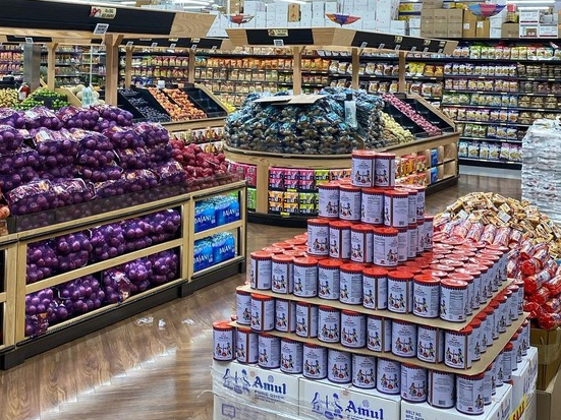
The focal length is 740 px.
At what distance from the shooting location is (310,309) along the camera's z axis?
2.86m

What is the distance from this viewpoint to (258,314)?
115 inches

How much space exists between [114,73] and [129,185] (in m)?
2.10

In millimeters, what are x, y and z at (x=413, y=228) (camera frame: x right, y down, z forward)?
(535, 74, 2992)

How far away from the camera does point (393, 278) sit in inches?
107

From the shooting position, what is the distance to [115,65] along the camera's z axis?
6.72 metres

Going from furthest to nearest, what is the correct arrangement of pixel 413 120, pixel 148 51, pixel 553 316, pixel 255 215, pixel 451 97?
pixel 148 51
pixel 451 97
pixel 413 120
pixel 255 215
pixel 553 316

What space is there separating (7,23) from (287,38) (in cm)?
359

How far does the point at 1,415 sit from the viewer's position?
3.50 m

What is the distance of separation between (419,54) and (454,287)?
10.8 metres

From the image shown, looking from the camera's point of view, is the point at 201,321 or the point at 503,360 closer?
the point at 503,360

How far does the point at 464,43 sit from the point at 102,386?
11359 millimetres

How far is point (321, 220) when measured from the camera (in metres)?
3.06

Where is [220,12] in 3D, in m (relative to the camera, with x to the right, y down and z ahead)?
(-1.44, -4.74, 17.65)

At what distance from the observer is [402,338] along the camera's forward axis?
2712mm

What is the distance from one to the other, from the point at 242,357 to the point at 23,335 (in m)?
1.75

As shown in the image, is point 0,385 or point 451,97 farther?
point 451,97

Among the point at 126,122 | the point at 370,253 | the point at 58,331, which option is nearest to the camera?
the point at 370,253

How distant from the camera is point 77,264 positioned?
4585mm

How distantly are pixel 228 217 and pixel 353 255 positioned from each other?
10.4 ft

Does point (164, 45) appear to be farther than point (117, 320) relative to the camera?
Yes

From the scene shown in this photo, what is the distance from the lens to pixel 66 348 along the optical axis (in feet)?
14.5

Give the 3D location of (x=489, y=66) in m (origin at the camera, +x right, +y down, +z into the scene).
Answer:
(3.70, -2.55, 13.30)
